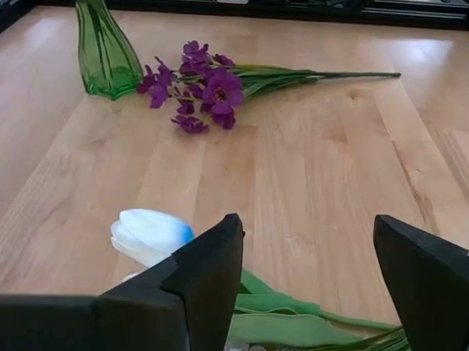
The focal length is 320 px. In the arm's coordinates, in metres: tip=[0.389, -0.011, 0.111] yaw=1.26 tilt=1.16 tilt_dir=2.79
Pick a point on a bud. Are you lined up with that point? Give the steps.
Bud: at (151, 235)
Where the gripper would land if lowered vertically: (286, 336)
Error right in the picture ≈ -0.079 m
Error up in the picture ≈ 0.043 m
Picture right, in the arm's axes = (cos(yaw), sin(yaw)) = (cos(1.26), sin(1.26)) = (0.306, 0.952)
Picture up, in the arm's axes = (-sin(yaw), cos(yaw)) = (-0.952, 0.306)
Move = error right · picture right + error up · picture up = -0.079 · (0.306, 0.952) + 0.043 · (-0.952, 0.306) = (-0.065, -0.062) m
New position = tip + move = (0.389, -0.011) + (-0.065, -0.062) = (0.324, -0.073) m
Distance to move = √((-0.065)² + (-0.062)²) = 0.090 m
Lined up (within 0.02 m)? 0.090 ≥ 0.02, so no
